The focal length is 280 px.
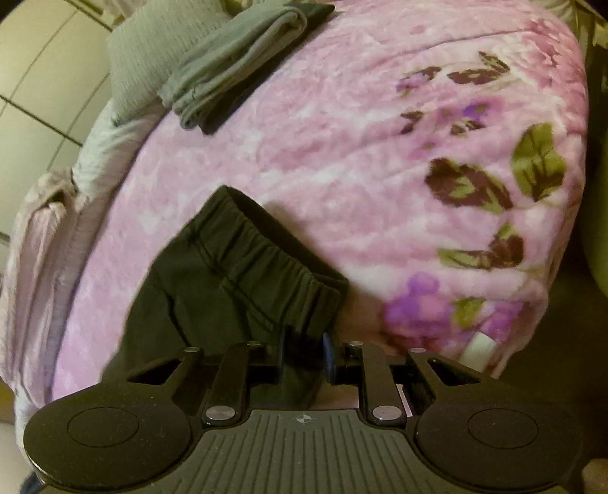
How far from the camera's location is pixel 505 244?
0.145 meters

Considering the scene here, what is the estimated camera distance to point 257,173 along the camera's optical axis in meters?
0.308

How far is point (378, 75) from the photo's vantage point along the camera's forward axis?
0.255 m

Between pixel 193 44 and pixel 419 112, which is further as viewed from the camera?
pixel 193 44

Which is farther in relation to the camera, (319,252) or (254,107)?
(254,107)

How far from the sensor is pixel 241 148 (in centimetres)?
35.0

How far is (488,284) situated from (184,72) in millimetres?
571

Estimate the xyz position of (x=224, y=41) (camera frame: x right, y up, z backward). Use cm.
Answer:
(-14.6, 40.2, -38.0)

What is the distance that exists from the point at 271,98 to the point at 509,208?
344 mm

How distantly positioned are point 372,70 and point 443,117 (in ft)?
0.414

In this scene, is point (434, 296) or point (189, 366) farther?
point (434, 296)

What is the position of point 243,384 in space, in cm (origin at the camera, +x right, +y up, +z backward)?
(-1.7, -3.3, -7.1)

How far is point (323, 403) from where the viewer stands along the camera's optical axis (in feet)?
0.523

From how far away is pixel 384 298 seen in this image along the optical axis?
178 millimetres

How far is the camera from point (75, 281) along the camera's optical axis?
60.8 cm

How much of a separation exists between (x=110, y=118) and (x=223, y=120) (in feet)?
1.733

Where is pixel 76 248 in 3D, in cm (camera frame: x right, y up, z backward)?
(-62.2, 3.7, -58.0)

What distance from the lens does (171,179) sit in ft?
1.472

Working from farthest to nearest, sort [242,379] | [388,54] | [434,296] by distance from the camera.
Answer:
[388,54]
[434,296]
[242,379]

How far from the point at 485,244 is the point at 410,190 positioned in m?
0.070

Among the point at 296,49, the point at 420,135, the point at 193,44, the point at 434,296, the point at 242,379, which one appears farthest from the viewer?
the point at 193,44

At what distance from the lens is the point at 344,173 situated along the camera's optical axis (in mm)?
236

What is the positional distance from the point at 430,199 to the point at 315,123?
0.548 ft
